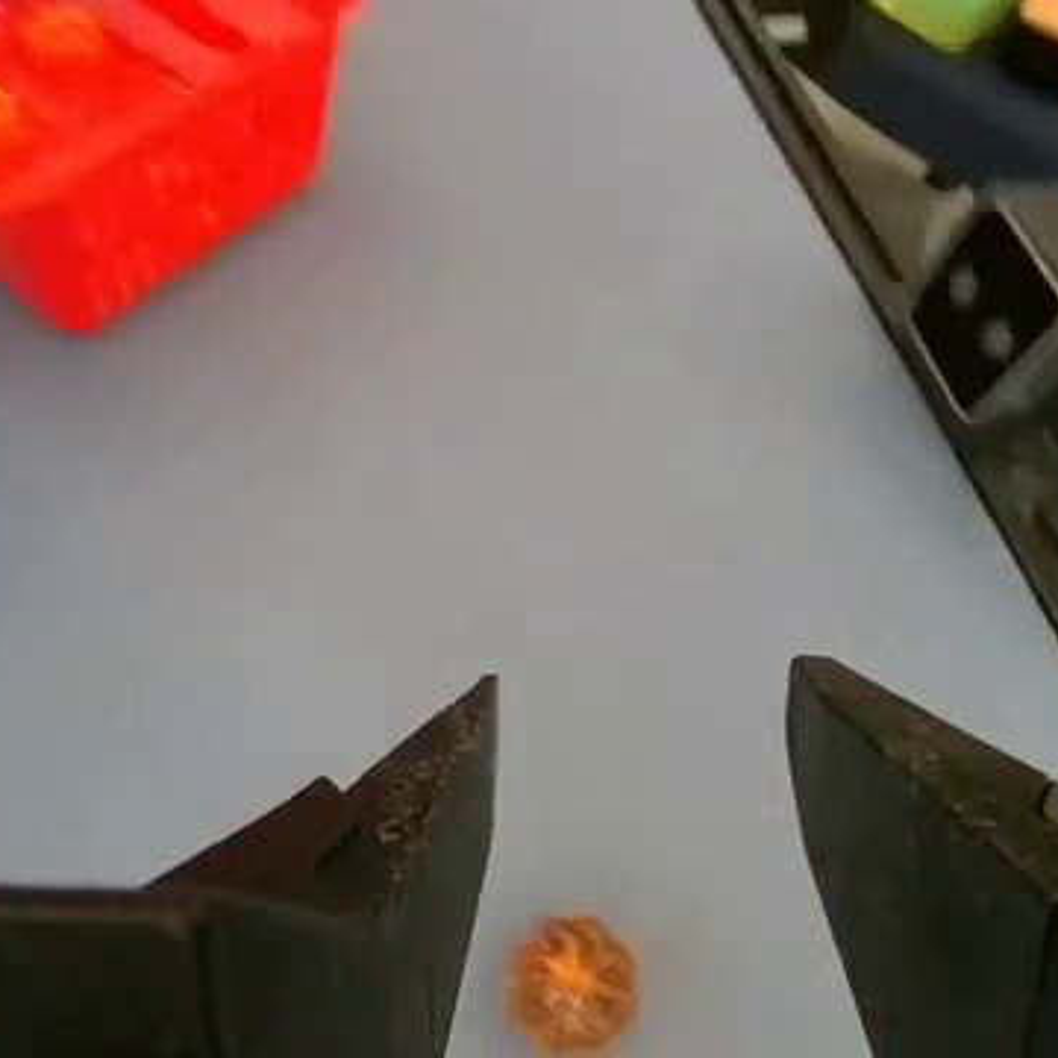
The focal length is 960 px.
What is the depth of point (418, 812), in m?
0.070
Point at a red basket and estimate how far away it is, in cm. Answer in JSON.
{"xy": [77, 204], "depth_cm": 20.6}
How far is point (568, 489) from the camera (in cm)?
23.6
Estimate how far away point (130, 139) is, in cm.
20.4
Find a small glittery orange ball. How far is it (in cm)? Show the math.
Location: (574, 965)
Edges: (512, 985), (636, 985)
Size in pixels = 636 - 512 = 124 px
True size ~ 2.2 cm
Distance = focal length * true size / size in pixels = 960 * 2.2 / 124 = 17.0 cm
